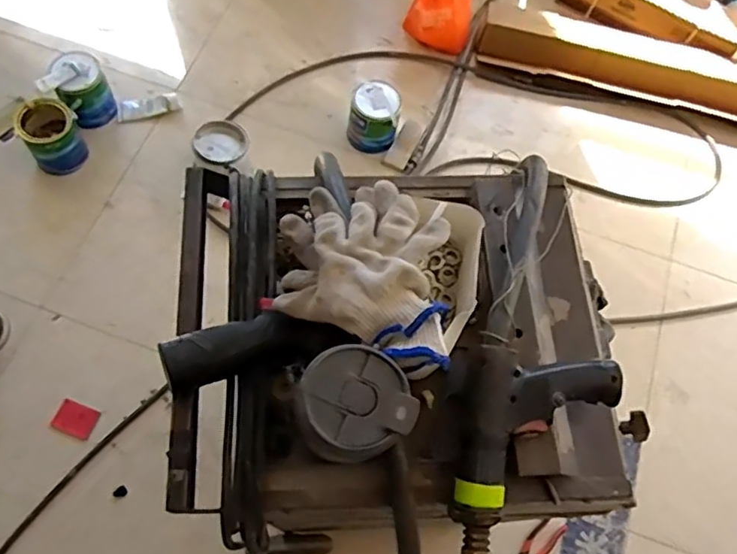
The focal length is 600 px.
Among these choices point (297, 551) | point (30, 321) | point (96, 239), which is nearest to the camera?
point (297, 551)

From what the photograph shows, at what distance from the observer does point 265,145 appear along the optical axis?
1.91 metres

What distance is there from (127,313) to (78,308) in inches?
5.40

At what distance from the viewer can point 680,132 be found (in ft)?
6.75

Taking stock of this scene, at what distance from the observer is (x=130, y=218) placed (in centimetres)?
171.8

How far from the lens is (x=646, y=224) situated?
1.89m

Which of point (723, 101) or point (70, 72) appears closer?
point (70, 72)

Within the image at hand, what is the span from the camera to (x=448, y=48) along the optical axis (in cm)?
206.9

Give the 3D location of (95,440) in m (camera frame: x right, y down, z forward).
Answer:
(-0.678, 0.407, 1.431)

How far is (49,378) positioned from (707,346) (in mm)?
1790

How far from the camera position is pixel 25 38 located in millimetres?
2016

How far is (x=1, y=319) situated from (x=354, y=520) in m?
1.02

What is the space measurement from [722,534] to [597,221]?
91.1cm

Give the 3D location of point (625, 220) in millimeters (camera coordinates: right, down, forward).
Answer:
(783, -170, 1884)

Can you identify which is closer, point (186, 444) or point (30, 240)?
point (186, 444)

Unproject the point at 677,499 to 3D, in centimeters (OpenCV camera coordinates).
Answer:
(80.1, 58.0, 157.3)

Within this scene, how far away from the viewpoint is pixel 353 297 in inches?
21.18

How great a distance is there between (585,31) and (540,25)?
0.15m

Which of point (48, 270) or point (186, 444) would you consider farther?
point (48, 270)

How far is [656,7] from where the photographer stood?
209.9 cm

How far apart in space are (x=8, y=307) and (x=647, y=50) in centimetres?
211.1

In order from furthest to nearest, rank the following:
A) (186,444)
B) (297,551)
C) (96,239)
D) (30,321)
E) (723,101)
(723,101), (96,239), (30,321), (297,551), (186,444)

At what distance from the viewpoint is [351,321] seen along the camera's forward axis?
54.4 centimetres
